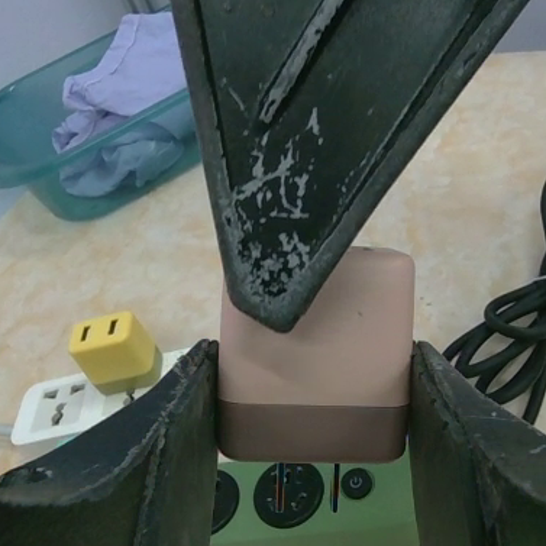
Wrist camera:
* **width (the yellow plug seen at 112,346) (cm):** 4.7
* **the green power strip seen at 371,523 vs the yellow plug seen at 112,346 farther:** yellow plug
